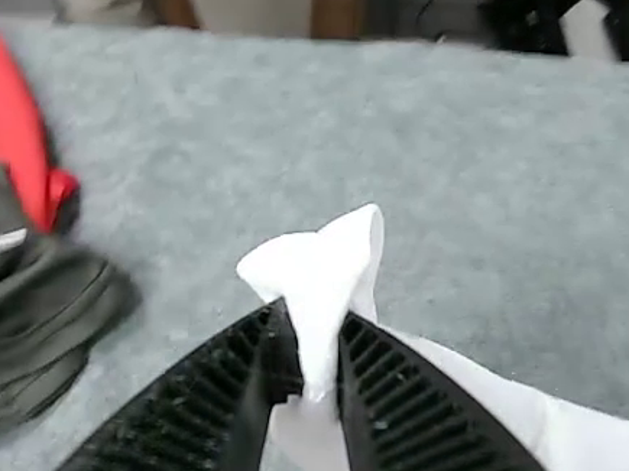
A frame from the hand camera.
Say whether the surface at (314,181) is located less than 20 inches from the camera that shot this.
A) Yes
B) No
A)
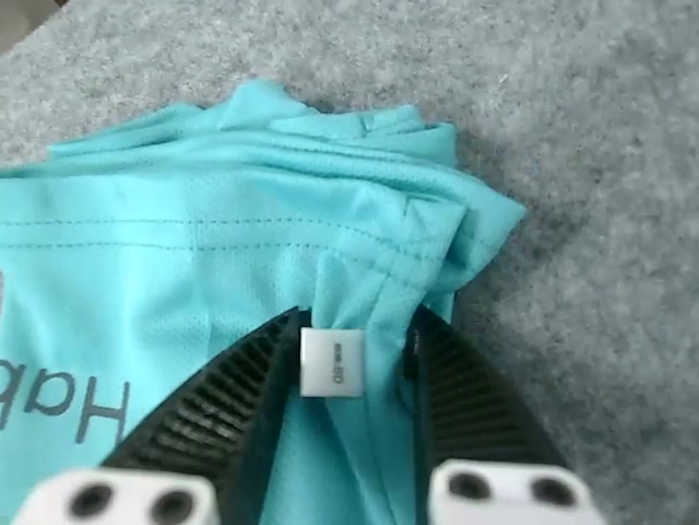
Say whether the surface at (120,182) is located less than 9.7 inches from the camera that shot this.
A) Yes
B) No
A)
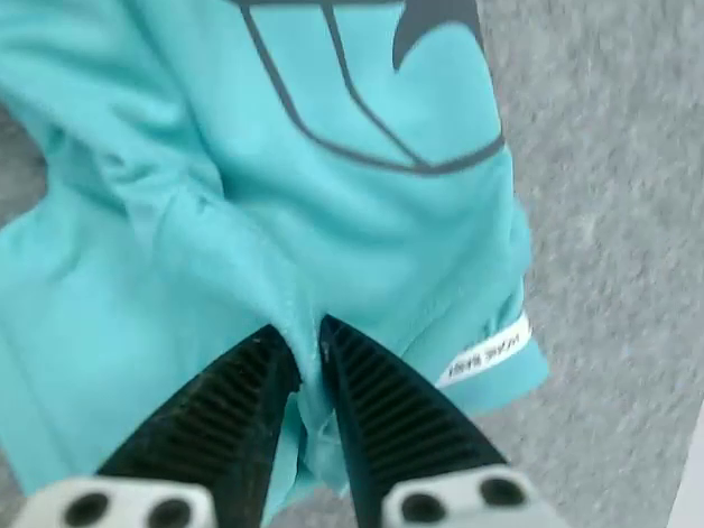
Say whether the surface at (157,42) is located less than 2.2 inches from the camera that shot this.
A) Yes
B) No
B)
